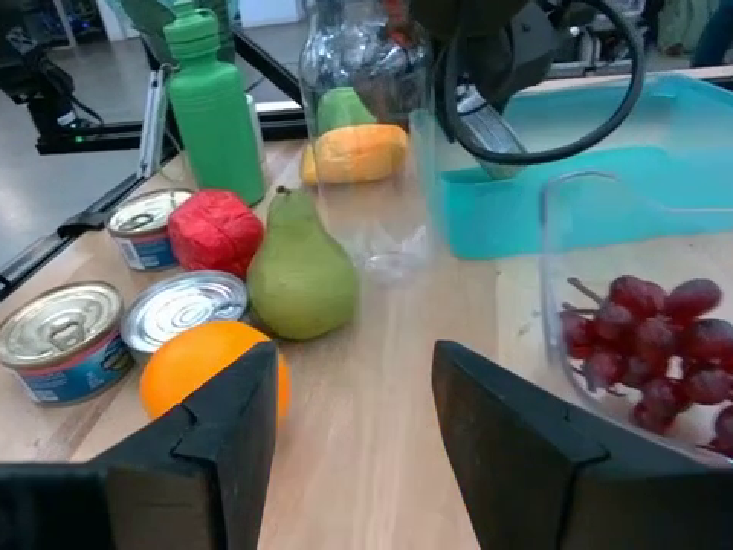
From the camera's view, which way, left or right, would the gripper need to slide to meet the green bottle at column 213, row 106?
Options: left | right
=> left
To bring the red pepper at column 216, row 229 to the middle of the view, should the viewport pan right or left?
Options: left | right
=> left
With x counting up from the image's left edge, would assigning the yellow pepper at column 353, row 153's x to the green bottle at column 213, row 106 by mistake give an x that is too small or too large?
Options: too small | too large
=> too large
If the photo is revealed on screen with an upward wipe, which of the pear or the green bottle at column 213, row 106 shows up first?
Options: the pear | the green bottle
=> the pear
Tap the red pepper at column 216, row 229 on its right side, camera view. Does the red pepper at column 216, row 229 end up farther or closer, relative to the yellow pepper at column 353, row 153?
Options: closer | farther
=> farther
